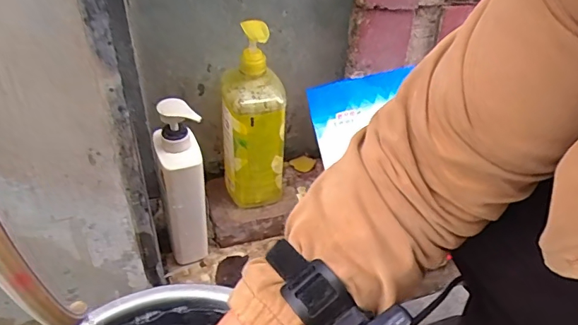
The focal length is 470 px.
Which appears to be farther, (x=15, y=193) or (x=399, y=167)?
(x=15, y=193)

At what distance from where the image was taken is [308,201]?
333mm

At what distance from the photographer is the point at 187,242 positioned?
66.4cm

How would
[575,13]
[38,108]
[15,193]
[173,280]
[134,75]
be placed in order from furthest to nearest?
[173,280], [134,75], [15,193], [38,108], [575,13]

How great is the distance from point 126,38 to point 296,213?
0.378 m

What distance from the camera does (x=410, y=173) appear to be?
0.309 m

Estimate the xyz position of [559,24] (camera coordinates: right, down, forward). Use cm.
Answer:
(13.3, -6.8, 22.8)

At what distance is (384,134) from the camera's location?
32.3 cm

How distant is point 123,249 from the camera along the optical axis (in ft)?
1.788

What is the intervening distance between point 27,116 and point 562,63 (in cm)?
40.2

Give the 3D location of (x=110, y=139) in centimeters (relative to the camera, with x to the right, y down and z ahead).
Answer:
(-17.0, -2.2, 44.3)

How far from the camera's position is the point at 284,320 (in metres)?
0.293

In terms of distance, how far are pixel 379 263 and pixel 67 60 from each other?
29.4cm

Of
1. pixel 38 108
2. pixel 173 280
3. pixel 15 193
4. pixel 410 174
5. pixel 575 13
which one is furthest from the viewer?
pixel 173 280

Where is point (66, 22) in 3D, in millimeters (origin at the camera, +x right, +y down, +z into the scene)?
(-172, -109, 360)

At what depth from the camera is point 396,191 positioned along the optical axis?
12.05 inches

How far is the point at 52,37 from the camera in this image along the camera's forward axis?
0.364 m

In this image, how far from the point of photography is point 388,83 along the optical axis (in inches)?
27.42

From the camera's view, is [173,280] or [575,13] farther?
[173,280]

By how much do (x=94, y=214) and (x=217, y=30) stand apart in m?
0.303

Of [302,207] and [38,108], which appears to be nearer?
[302,207]

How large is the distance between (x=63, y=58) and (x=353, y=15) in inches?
15.80
